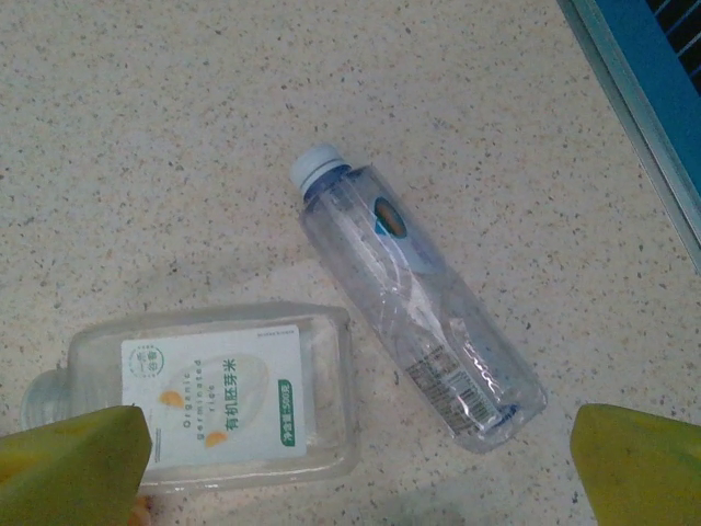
Question: how far the white label at (x=220, y=395) from gripper fingers
In centimeters, please. Tell me briefly.
Answer: Looks like 12.8cm.

Question: State the distance between the gripper fingertips and the bottle at (x=436, y=331). In centimeters, please. Tell me briefly.
Answer: About 12.3cm from the bottle at (x=436, y=331).

